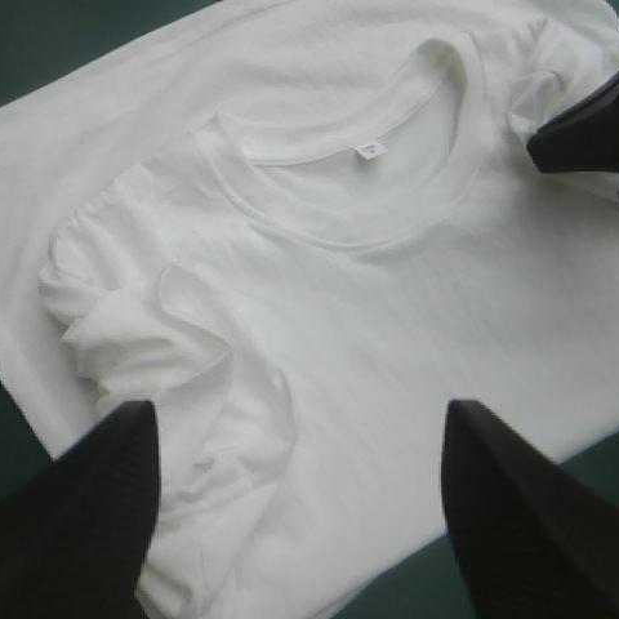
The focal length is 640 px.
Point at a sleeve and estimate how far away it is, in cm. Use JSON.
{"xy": [155, 338], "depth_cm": 32.2}
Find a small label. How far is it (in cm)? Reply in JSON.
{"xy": [373, 148], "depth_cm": 37.8}
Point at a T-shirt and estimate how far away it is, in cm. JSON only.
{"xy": [315, 277], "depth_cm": 35.3}
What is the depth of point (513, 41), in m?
0.41
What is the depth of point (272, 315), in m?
0.34
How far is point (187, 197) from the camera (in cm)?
35.4
